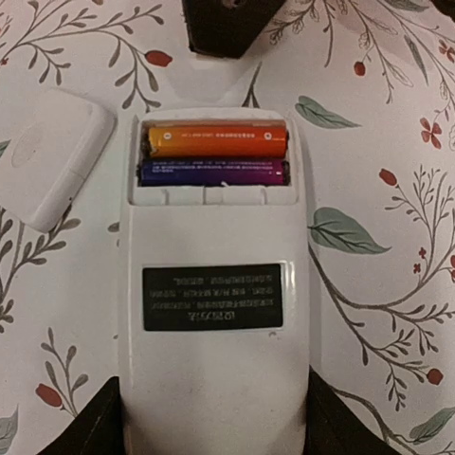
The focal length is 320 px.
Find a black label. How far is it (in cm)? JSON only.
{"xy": [223, 298], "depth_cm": 8.3}
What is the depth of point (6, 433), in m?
0.091
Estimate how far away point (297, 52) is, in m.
0.117
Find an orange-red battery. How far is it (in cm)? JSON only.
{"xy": [223, 141], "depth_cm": 9.4}
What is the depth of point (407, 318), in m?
0.102
